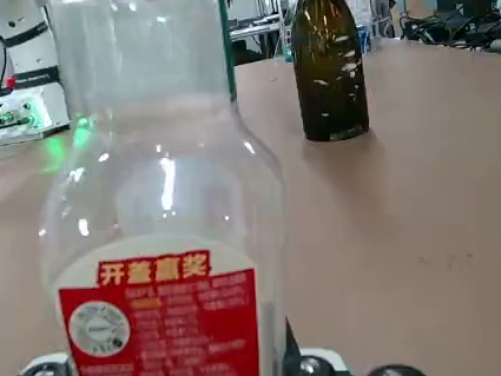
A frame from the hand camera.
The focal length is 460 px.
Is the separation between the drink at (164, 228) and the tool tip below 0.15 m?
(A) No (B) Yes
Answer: (B)
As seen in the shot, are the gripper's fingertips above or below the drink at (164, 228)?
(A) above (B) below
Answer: (B)
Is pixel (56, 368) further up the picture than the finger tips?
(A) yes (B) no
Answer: (B)
